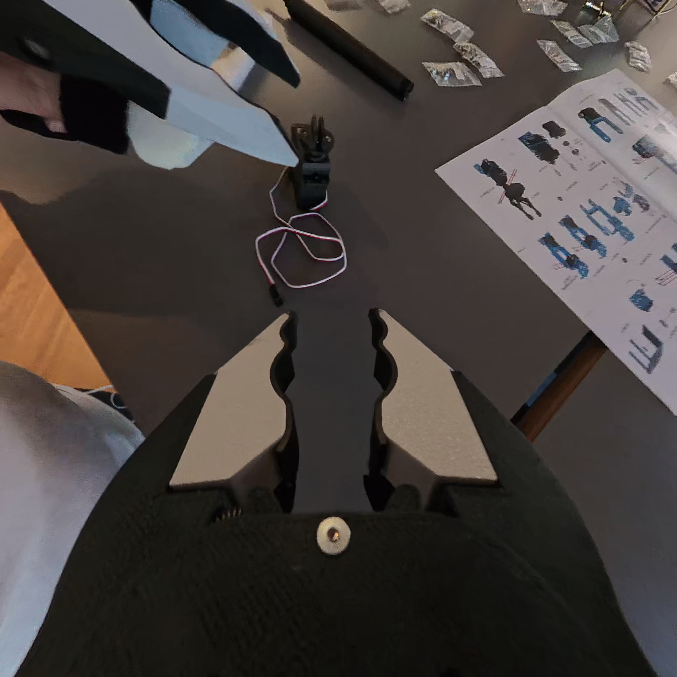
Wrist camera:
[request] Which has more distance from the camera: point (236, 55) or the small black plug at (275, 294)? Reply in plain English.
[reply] Given the small black plug at (275, 294) and point (236, 55), the farther one from the lens is point (236, 55).
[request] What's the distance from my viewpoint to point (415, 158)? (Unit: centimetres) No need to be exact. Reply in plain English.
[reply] Along the camera's viewing axis, point (415, 158) is 26 centimetres out.
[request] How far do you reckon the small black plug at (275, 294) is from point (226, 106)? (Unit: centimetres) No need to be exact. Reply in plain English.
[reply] Going straight from the small black plug at (275, 294) to point (226, 106) covers 10 centimetres.
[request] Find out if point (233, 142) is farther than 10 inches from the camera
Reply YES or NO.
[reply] NO
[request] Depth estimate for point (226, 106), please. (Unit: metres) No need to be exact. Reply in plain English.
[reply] The camera is separated from point (226, 106) by 0.12 metres.
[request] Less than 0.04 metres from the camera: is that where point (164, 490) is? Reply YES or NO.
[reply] NO
